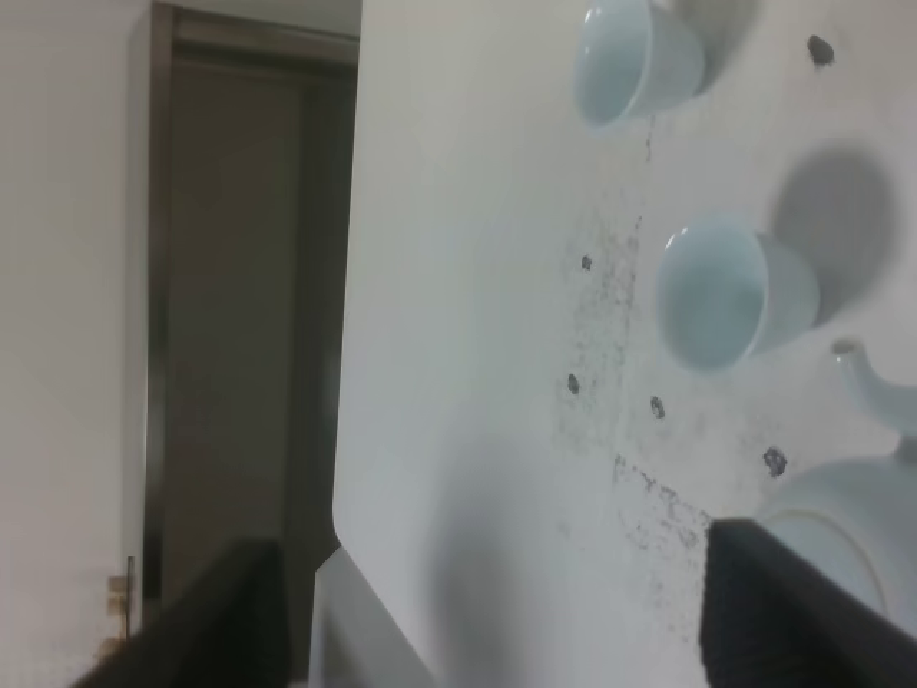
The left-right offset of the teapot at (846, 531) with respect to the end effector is 0.09 m to the right.
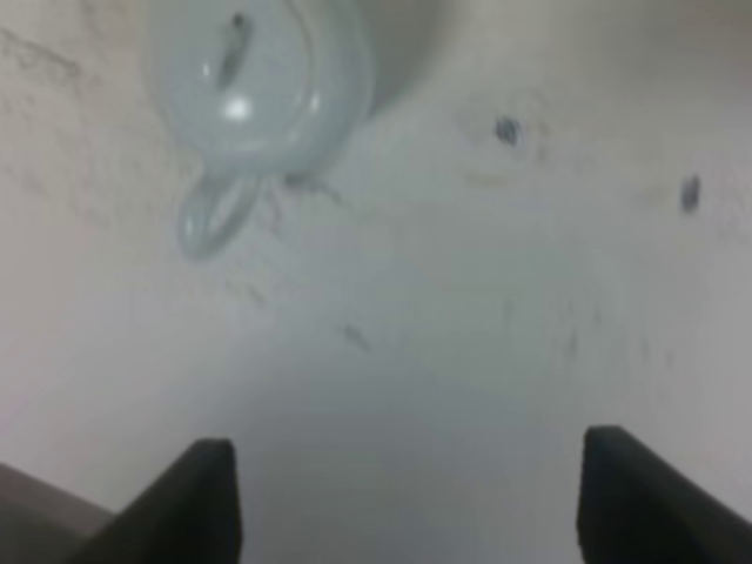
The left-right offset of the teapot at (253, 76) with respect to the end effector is 0.04 m to the left.
